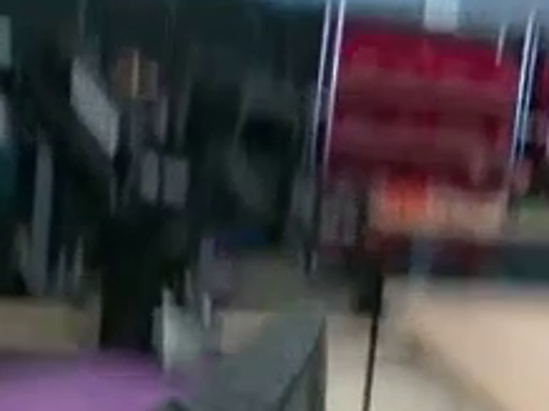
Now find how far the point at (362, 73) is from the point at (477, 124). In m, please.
0.710 m

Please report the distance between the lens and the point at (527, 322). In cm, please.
49.0 cm

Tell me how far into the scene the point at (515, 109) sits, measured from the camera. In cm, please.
449.7 cm

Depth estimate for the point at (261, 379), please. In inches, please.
3.2 in

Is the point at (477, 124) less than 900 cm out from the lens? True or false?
true

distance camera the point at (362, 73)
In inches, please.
173.2 in

